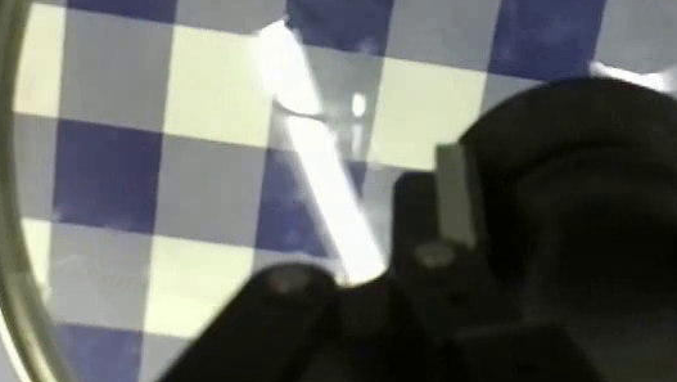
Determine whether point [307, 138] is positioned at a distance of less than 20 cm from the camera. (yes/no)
No
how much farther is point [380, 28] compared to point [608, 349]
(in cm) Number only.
20.5
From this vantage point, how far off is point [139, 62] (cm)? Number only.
36.8
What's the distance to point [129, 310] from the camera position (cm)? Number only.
40.8
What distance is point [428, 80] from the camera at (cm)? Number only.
36.3
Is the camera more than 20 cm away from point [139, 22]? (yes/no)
Yes
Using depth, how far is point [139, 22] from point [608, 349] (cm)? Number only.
25.8
